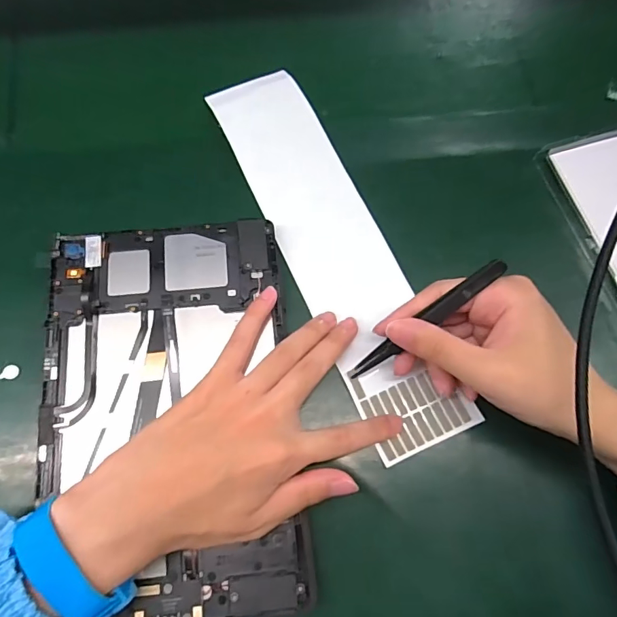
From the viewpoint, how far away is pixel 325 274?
0.32 m

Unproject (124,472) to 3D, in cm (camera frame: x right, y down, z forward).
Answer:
(-9.1, 8.1, 22.2)

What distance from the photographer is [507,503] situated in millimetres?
286

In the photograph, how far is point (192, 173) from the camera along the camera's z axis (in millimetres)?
350

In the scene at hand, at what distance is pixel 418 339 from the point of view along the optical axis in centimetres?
25.8

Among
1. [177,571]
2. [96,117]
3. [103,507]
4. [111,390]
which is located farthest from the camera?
[96,117]

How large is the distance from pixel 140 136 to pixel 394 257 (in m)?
0.22

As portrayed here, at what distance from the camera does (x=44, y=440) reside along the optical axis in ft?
0.86

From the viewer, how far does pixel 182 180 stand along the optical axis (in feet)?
1.15

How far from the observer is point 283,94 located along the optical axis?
1.220ft

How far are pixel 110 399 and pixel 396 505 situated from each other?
187 mm

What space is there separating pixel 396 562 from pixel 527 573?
0.08 meters

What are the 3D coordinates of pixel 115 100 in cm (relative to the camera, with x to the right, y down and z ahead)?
(-15.6, -16.8, 36.7)

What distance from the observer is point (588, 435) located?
0.725 ft

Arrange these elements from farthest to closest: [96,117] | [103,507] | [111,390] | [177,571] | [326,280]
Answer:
[96,117]
[326,280]
[111,390]
[177,571]
[103,507]

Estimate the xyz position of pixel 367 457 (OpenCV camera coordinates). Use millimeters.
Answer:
(37, 95, 286)

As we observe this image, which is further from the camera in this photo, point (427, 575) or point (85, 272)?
point (85, 272)

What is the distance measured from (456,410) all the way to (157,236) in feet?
0.76

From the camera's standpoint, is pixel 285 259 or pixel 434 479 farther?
pixel 285 259

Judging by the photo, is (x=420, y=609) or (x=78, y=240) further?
(x=78, y=240)

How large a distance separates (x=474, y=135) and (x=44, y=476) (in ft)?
1.28

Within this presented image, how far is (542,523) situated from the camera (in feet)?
0.93

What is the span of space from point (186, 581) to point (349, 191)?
274 mm
